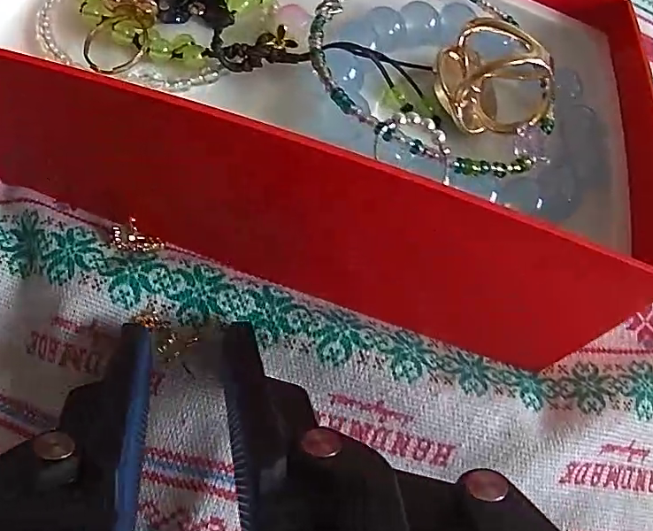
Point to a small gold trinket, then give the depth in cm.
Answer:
(172, 335), 12.4 cm

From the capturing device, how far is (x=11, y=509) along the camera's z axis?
0.06 metres

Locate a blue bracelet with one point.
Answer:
(553,192)

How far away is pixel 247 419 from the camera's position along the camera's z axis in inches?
3.54

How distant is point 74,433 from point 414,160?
8.0cm

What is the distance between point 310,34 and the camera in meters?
0.12

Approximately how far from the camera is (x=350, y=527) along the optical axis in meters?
0.07

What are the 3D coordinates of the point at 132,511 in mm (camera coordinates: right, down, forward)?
(-26, 37, 71)

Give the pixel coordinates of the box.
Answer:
(295,206)

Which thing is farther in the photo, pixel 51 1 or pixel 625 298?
pixel 51 1

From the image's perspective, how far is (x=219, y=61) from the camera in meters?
0.12

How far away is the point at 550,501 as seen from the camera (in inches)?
4.76

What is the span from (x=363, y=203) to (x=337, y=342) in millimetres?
41

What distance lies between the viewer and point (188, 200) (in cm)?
11.5

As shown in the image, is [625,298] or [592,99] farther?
[592,99]

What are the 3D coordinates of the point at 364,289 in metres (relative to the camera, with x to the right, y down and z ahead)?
(0.009, 0.006, 0.124)

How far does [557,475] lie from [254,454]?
0.08m

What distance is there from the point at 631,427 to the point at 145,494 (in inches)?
4.83

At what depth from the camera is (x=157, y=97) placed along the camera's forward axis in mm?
89
